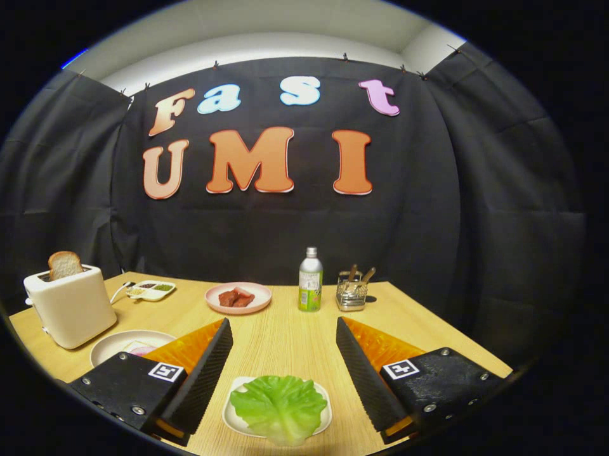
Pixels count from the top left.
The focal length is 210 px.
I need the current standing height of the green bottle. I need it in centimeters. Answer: 17.9
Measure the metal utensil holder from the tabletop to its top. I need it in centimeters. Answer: 9.9
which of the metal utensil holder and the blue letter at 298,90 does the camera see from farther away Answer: blue letter
